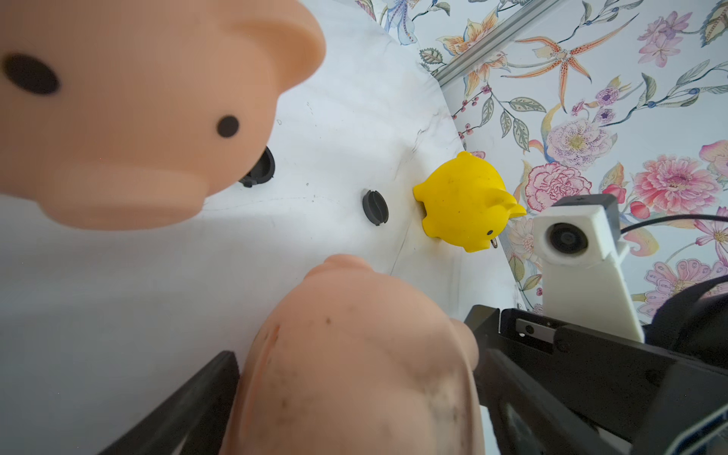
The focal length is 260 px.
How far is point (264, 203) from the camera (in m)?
0.172
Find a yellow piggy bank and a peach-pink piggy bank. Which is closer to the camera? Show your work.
Yellow piggy bank: at (471, 206), depth ~ 29.7 cm
Peach-pink piggy bank: at (142, 87), depth ~ 5.9 cm
Depths: 5.9 < 29.7
Closer to the camera: peach-pink piggy bank
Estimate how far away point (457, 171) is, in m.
0.315
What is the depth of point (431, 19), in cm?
59.7
